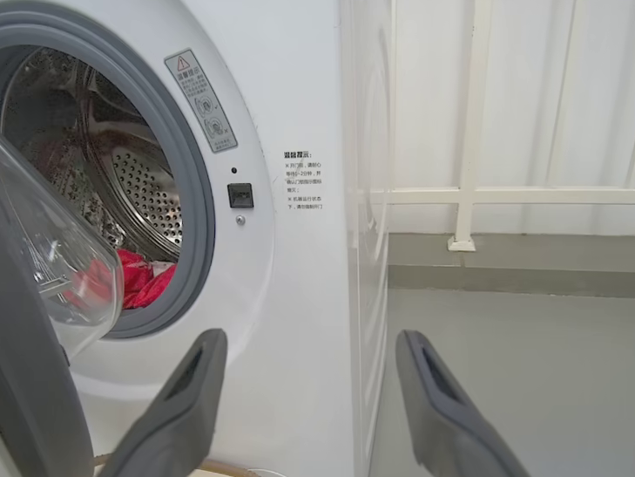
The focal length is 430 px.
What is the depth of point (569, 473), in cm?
58.5
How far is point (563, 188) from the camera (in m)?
1.01
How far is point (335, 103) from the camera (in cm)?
30.1
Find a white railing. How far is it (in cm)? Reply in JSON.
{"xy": [466, 195], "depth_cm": 105.5}
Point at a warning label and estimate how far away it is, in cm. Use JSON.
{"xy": [183, 66], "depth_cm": 33.3}
